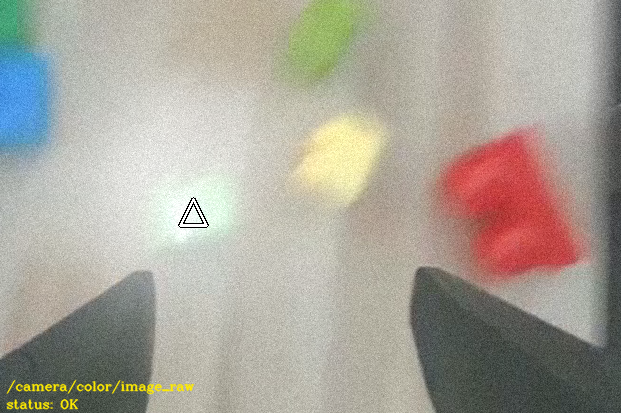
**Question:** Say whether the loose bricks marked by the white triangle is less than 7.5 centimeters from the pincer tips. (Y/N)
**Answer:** N

